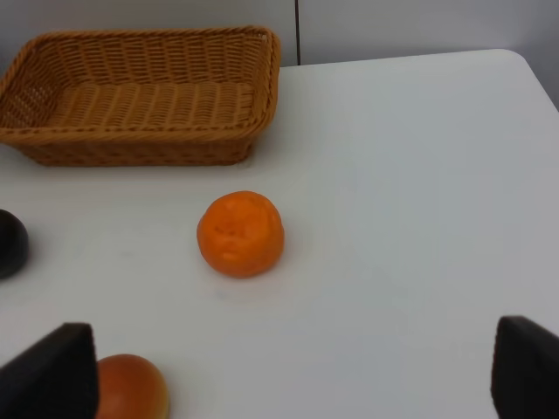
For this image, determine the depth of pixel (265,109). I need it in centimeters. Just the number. 50.5
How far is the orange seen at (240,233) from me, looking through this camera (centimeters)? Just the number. 41.9
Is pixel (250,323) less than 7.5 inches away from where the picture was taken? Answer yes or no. no
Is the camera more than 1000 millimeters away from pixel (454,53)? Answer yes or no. no
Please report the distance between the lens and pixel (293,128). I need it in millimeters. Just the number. 585
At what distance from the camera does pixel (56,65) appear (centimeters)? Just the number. 65.1
